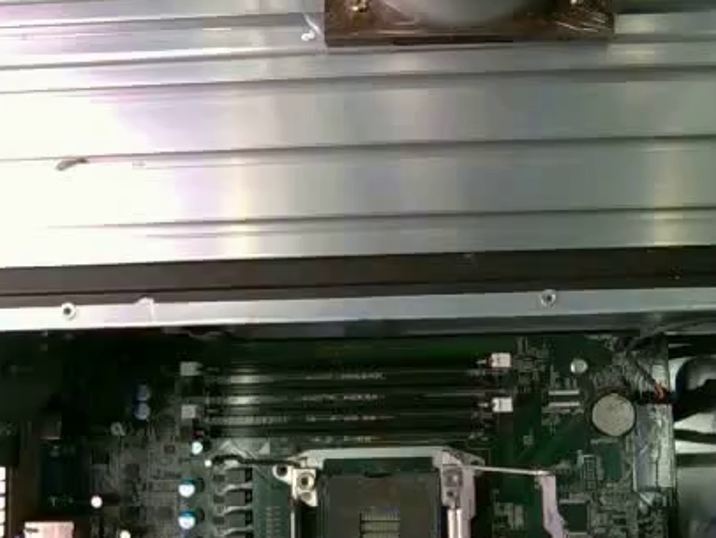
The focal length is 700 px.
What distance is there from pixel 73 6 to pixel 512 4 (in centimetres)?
25.1

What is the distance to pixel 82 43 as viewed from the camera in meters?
0.417

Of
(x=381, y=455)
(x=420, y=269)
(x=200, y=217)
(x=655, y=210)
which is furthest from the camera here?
(x=200, y=217)

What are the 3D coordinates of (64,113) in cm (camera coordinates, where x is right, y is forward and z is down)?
(-16.5, 40.9, -8.7)

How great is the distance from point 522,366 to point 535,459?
45 millimetres

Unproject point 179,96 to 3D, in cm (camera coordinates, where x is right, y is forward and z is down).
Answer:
(-10.0, 40.5, -9.6)

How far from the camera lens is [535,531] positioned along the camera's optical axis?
32.1 cm

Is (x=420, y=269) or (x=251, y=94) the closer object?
(x=420, y=269)

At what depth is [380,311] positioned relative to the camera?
0.197 m

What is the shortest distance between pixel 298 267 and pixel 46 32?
0.304 metres

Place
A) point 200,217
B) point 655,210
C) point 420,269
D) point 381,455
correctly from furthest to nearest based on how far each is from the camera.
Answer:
point 200,217
point 655,210
point 381,455
point 420,269

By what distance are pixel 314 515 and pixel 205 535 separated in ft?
0.179

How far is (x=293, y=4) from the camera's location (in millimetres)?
410

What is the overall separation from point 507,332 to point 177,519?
185 mm

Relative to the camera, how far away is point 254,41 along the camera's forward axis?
1.337 ft

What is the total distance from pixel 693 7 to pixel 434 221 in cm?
18.9

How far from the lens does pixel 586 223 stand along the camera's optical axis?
0.365 metres

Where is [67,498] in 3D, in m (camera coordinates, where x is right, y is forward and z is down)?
(-0.141, 0.339, 0.112)

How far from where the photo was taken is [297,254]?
0.376 meters

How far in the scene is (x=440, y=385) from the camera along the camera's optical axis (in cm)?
33.5

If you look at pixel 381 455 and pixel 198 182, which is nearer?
pixel 381 455

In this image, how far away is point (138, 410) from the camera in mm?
342

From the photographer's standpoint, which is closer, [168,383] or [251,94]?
[168,383]
